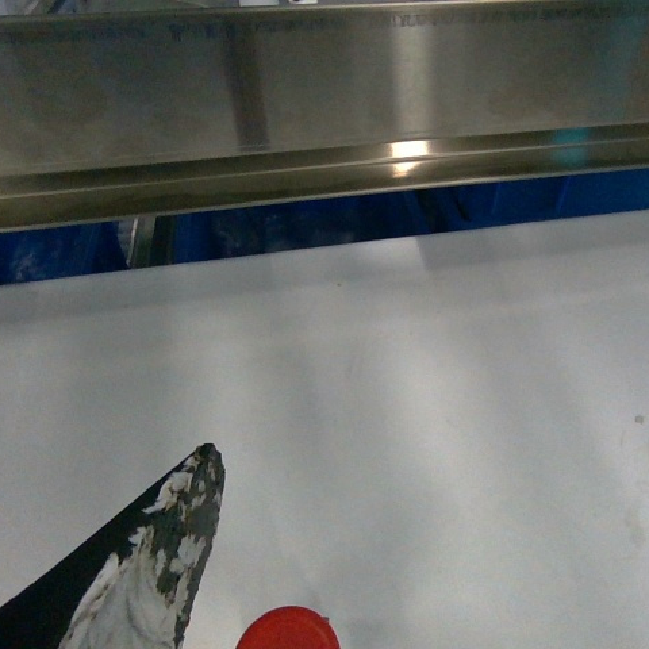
[request] Gripper-frame vertical error to the red button located at (290, 628)?
1) down 113 millimeters
2) up 113 millimeters
[reply] 1)
[request] Work out how far the red button located at (290, 628) is from the camera's viewpoint.
1) 291 millimeters
2) 189 millimeters
[reply] 2)
[request] Sideways move to line up with the red button located at (290, 628), please.
1) right 49 millimeters
2) left 49 millimeters
[reply] 2)
